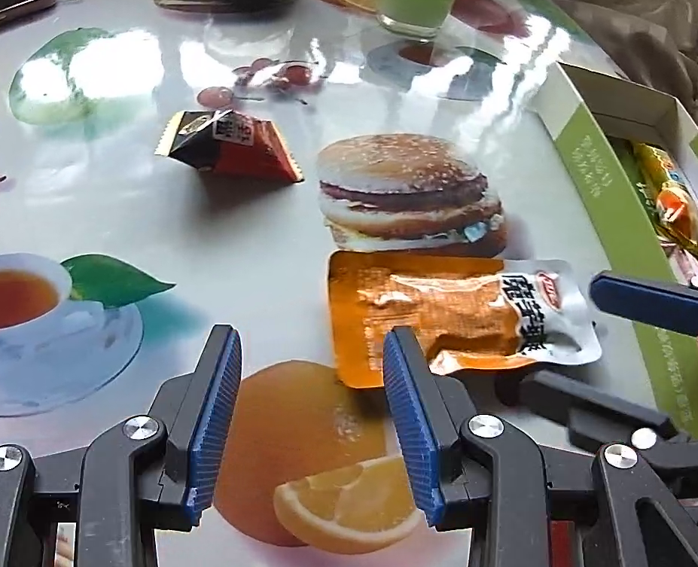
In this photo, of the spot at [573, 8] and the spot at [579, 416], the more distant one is the spot at [573, 8].
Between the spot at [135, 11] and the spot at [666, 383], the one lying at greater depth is the spot at [135, 11].
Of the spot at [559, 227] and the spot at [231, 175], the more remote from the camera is the spot at [559, 227].
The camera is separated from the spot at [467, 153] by 23.9 cm.
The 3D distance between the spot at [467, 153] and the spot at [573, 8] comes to 55.0 cm.
